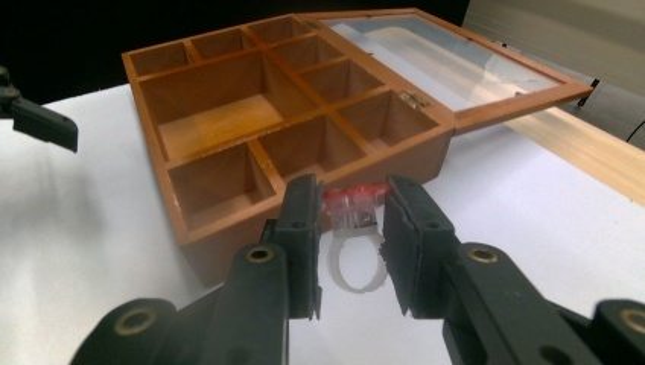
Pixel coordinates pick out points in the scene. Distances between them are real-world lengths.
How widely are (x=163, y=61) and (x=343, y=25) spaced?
0.212 m

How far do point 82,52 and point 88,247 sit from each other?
613 millimetres

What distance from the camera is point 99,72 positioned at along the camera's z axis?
69.6 cm

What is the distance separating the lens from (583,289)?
19.8 centimetres

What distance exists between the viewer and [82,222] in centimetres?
24.7

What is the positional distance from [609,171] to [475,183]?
5.55 inches

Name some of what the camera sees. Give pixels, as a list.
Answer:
- toy ring (355,271)

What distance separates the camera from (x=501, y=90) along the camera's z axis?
327 mm

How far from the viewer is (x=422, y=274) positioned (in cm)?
7.4

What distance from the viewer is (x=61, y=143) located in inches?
8.87

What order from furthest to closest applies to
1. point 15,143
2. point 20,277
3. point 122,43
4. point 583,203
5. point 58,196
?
1. point 122,43
2. point 15,143
3. point 58,196
4. point 583,203
5. point 20,277

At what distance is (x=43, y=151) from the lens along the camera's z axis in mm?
305

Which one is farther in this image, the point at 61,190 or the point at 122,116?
the point at 122,116

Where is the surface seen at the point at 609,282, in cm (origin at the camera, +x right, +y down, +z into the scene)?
(17.5, 6.1, 20.0)

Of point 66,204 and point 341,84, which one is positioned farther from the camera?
point 341,84

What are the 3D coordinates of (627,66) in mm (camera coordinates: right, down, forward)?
(1057, -401, 1139)

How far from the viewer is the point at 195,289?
0.207 m

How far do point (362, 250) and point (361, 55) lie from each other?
0.192 m
